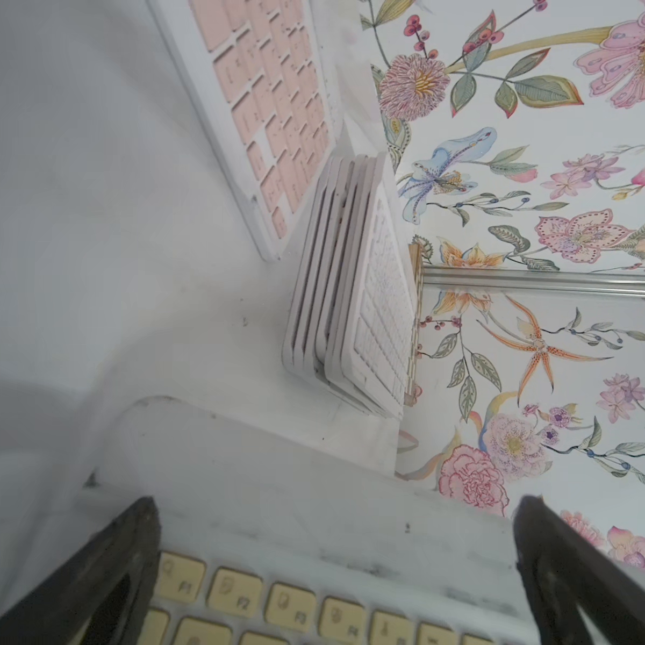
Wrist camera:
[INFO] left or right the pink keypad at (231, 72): Left
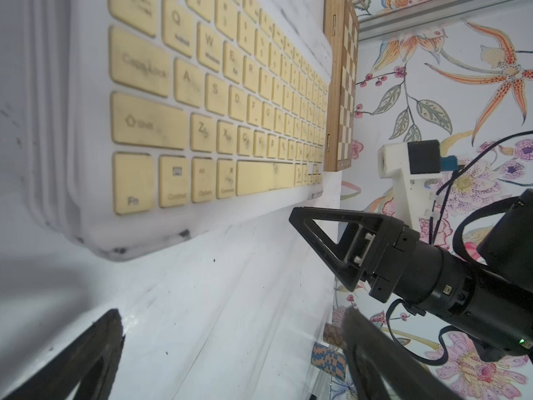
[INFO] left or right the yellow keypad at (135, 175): Left
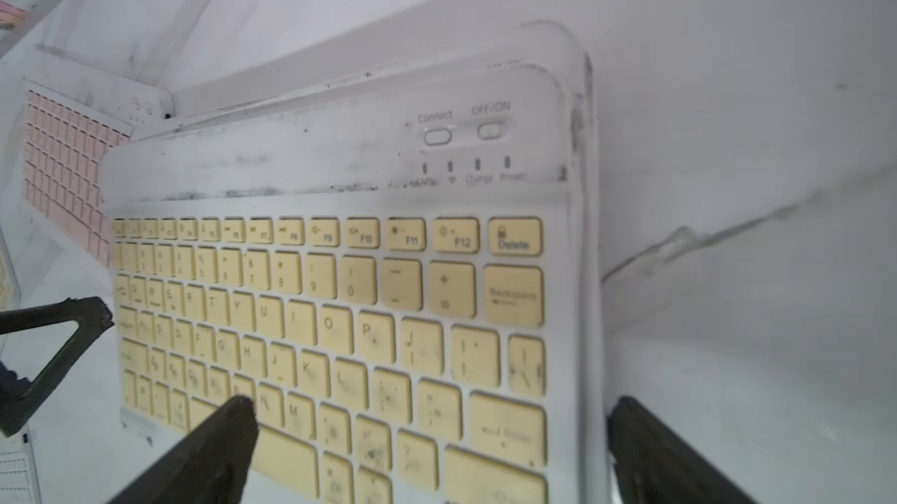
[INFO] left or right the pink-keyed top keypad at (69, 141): Left
